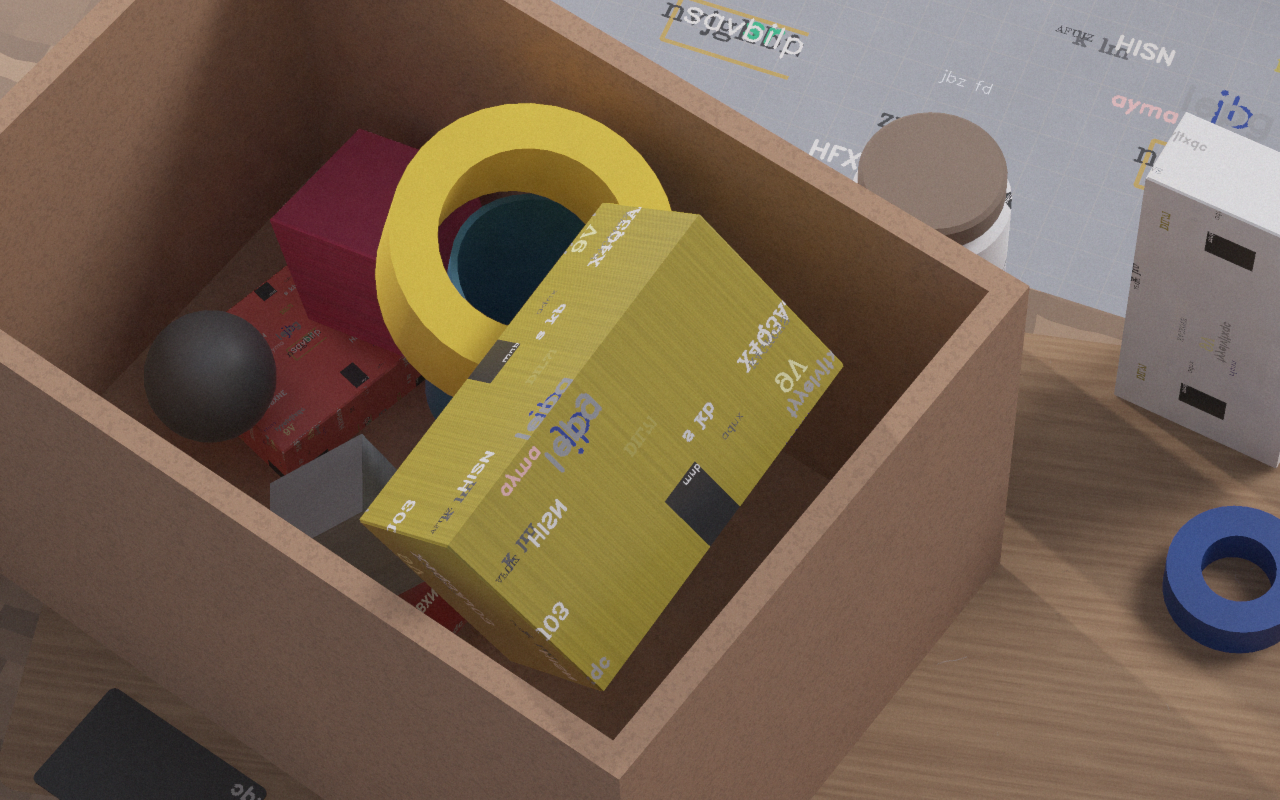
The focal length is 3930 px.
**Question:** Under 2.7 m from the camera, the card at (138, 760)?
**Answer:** yes

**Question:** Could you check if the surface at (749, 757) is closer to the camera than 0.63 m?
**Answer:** no

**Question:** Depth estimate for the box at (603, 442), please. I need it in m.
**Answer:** 1.45

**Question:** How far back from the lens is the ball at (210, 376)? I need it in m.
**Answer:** 1.66

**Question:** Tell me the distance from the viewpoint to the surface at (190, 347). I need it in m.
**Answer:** 1.66

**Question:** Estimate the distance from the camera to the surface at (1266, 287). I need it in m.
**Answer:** 1.61

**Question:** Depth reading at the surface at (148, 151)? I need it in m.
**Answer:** 1.67

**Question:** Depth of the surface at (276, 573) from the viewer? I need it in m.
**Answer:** 1.48

